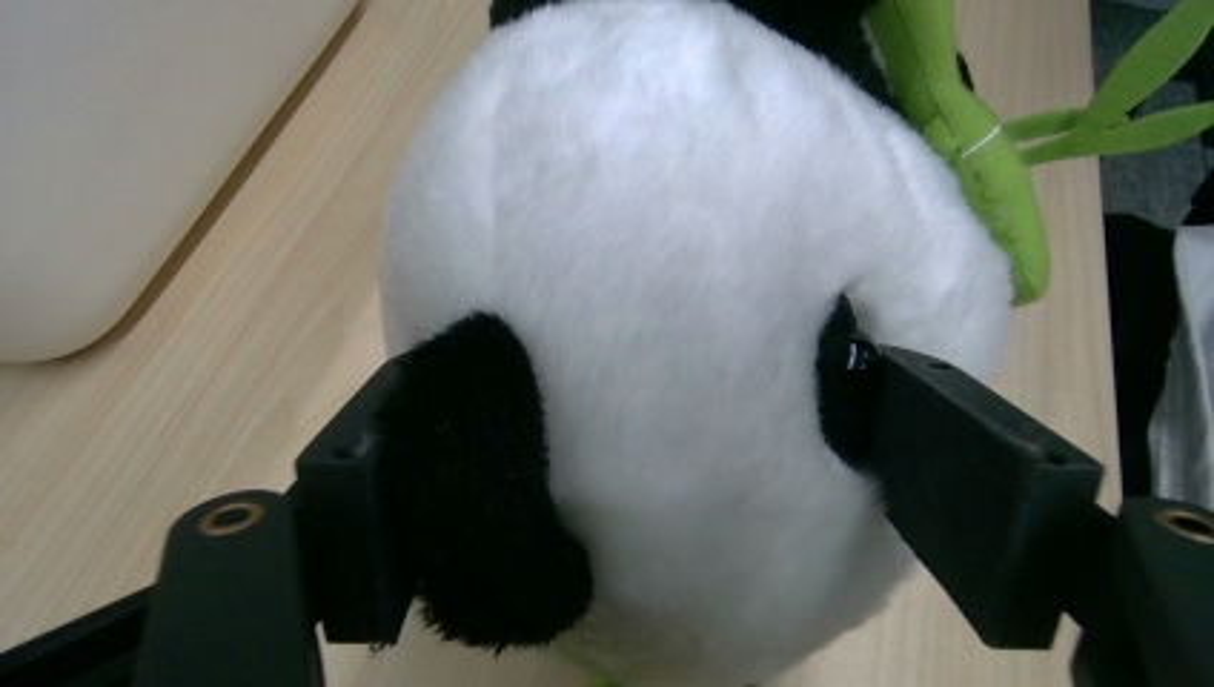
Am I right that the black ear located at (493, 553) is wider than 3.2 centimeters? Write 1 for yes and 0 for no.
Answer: 0
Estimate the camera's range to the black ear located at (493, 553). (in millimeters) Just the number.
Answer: 73
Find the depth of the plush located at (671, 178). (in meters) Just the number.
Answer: 0.074
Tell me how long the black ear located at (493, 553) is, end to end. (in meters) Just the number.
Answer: 0.040
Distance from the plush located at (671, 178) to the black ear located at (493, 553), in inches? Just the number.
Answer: 1.9
